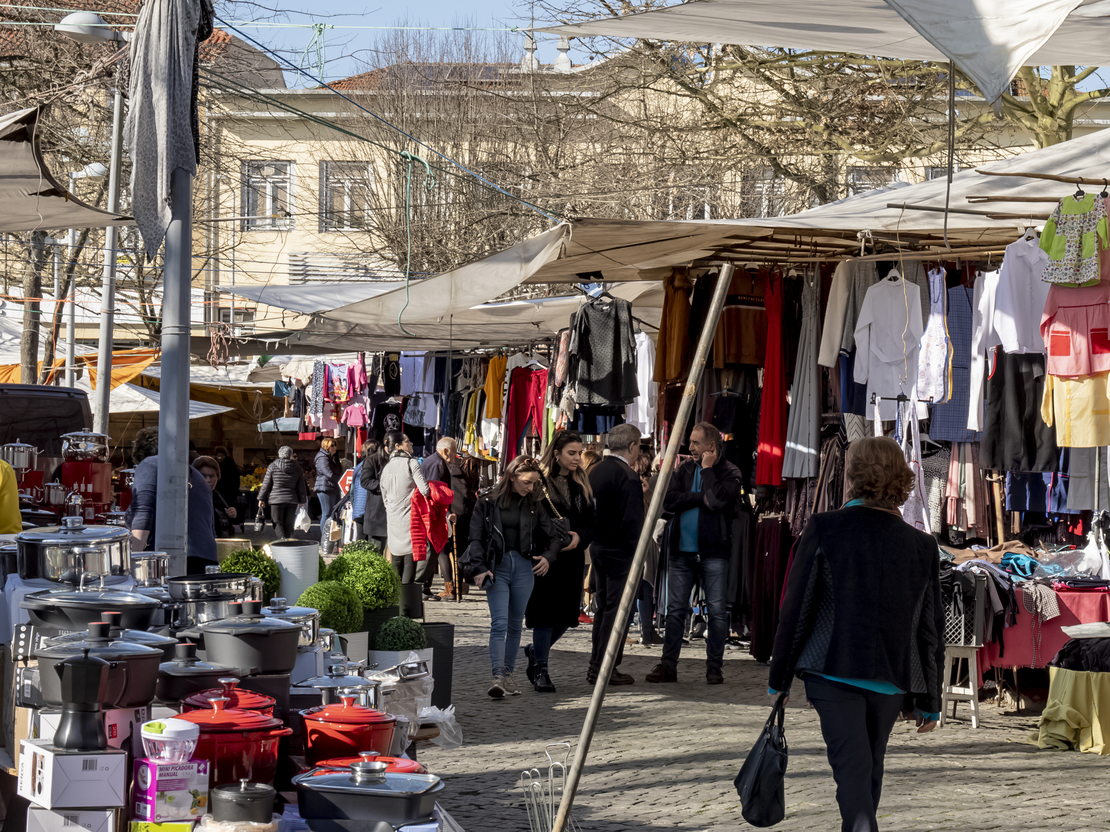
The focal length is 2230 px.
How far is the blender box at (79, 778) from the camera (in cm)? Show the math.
Endpoints: (17, 773), (127, 779)
Real span: about 31.1 cm
Apparent span = sqrt((127 - 17)^2 + (779 - 773)^2) = 110 px
Distance = focal length * real span / apparent span = 2230 * 31.1 / 110 = 630.5 cm
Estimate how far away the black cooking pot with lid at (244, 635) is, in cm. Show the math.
Endpoints: (200, 630), (299, 630)
Real span: about 32.3 cm
Apparent span = 299 - 200 = 99 px
Distance = focal length * real span / apparent span = 2230 * 32.3 / 99 = 727.6 cm
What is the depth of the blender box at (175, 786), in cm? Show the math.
Endpoints: (130, 788), (209, 788)
Real span: about 22.4 cm
Apparent span = 209 - 130 = 79 px
Distance = focal length * real span / apparent span = 2230 * 22.4 / 79 = 632.3 cm
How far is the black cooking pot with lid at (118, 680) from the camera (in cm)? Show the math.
Endpoints: (35, 654), (163, 654)
Real span: about 36.7 cm
Apparent span = 163 - 35 = 128 px
Distance = focal length * real span / apparent span = 2230 * 36.7 / 128 = 639.4 cm
